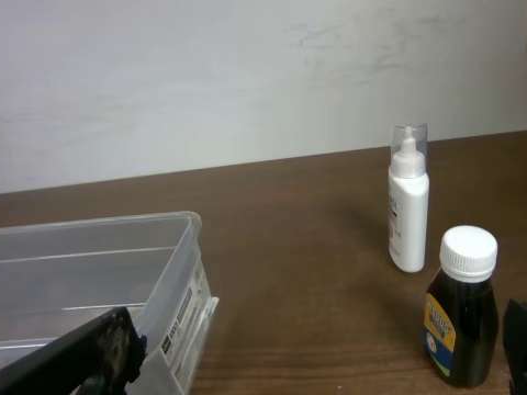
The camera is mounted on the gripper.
Prompt: Out of the container at x=45, y=274 and the white cap at x=469, y=245, which is closer to the end effector?
Response: the white cap

